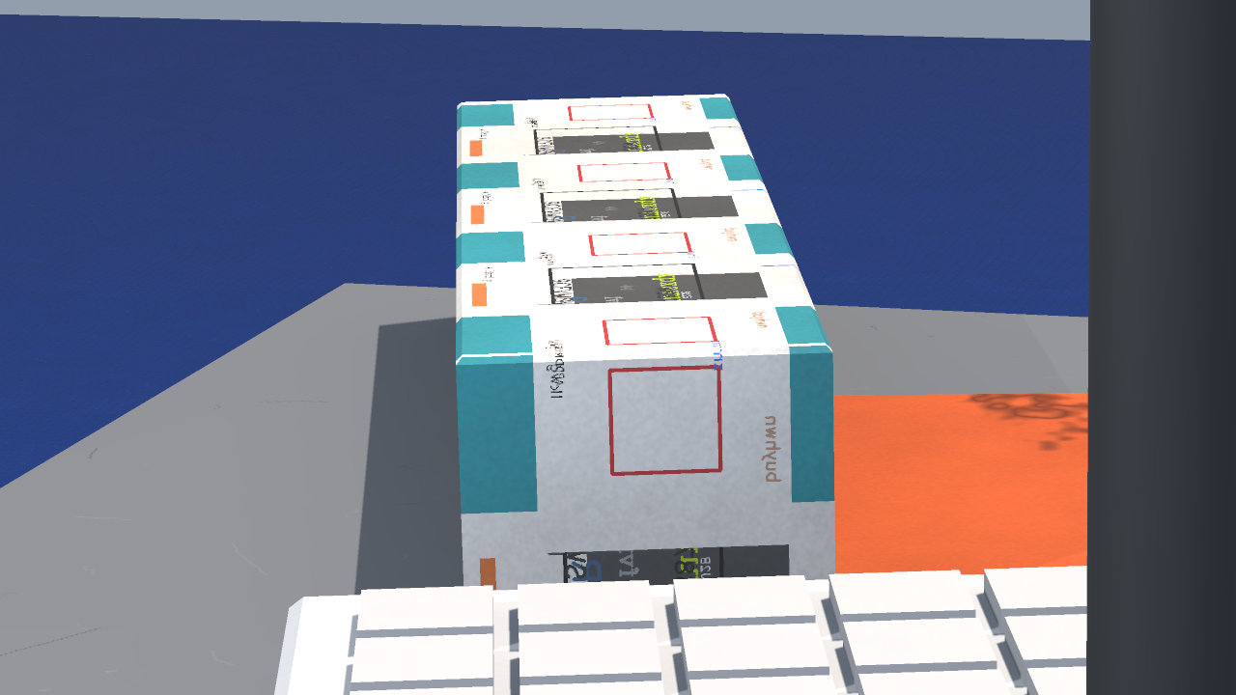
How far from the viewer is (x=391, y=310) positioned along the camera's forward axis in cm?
67.7

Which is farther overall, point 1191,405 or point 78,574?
point 78,574

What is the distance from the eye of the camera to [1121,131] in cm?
27.1

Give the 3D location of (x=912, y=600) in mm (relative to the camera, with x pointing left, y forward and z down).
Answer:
(-35, 446, 30)

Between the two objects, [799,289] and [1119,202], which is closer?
[1119,202]

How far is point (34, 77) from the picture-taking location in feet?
15.765

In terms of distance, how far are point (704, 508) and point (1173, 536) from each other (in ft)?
0.684

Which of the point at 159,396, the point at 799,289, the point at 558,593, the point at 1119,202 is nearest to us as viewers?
the point at 1119,202

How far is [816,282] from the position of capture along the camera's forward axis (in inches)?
139.46

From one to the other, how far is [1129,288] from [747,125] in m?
4.090

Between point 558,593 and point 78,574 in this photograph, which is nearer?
point 558,593

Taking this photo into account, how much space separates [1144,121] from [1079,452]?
0.303 metres

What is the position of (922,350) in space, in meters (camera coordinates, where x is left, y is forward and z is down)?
(-0.052, 0.638, 0.001)

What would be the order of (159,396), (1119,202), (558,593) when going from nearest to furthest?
(1119,202) → (558,593) → (159,396)

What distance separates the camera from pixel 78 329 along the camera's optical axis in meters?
3.426

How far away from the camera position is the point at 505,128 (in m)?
0.635

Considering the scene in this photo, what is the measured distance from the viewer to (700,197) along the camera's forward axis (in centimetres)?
57.4

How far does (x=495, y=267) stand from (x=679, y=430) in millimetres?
59

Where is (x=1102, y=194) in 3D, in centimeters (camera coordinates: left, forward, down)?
(-3.5, 27.4, -1.1)

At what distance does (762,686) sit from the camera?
16.42 inches

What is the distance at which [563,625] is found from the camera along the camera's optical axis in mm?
441

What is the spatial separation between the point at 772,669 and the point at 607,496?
64mm

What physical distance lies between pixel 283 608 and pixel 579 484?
50 millimetres
